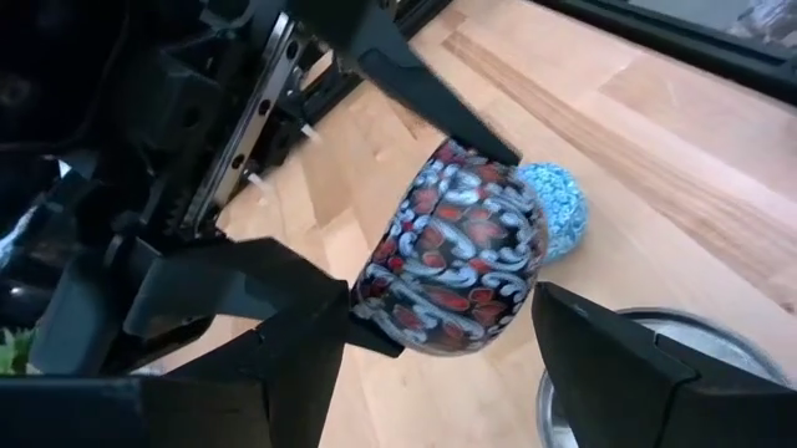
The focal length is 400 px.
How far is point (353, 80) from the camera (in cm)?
56.9
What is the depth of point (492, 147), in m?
0.114
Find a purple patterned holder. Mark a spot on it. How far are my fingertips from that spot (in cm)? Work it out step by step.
Where the fingertips would meet: pixel (439, 299), depth: about 11.0 cm
Purple patterned holder: pixel (446, 279), depth: about 10.6 cm
Forward = object depth - fingertip depth = 10.6 - 11.0 = -0.4 cm
Right of the fingertips: about 0.1 cm
Down from the fingertips: about -0.6 cm
Distance = sqrt(forward^2 + right^2 + down^2) = sqrt((-0.4)^2 + 0.1^2 + (-0.6)^2) = 0.7 cm
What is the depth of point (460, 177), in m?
0.108
